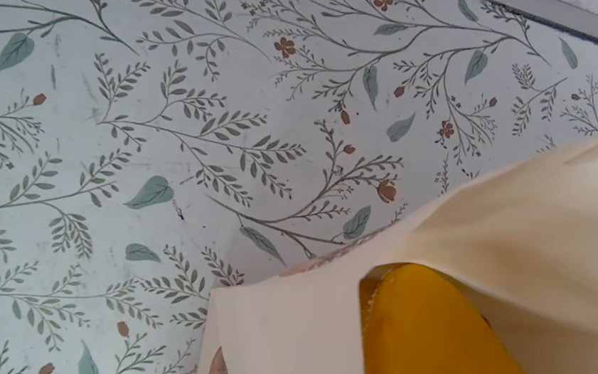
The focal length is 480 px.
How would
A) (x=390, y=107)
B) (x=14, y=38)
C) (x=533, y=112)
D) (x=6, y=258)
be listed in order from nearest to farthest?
(x=6, y=258)
(x=14, y=38)
(x=390, y=107)
(x=533, y=112)

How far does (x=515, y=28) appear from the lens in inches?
16.95

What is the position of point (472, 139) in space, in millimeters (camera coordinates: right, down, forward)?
(147, -37, 402)

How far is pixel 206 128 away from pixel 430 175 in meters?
0.177

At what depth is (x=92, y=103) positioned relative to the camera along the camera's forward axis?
1.143 ft

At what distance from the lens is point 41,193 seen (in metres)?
0.330

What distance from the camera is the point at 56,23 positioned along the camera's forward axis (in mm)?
355

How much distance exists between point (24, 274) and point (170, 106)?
140mm

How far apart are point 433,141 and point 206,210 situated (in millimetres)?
188

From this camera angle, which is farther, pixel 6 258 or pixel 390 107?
pixel 390 107

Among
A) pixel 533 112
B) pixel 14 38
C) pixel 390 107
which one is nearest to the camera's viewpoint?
pixel 14 38

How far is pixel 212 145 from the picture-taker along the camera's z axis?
1.175 ft

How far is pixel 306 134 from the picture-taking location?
37.4 cm

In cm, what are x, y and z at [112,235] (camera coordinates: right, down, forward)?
(-12.3, 3.3, 33.3)

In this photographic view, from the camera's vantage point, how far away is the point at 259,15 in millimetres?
385

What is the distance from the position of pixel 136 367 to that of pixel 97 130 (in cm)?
15.1

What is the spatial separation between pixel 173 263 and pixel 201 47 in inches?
5.77

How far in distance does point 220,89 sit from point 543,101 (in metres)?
0.280

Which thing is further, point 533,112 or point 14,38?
point 533,112

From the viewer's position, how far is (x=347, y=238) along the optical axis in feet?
1.192

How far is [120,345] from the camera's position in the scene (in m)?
0.319

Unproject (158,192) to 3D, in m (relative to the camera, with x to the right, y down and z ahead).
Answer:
(-0.095, 0.006, 0.344)

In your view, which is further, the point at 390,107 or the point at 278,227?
the point at 390,107
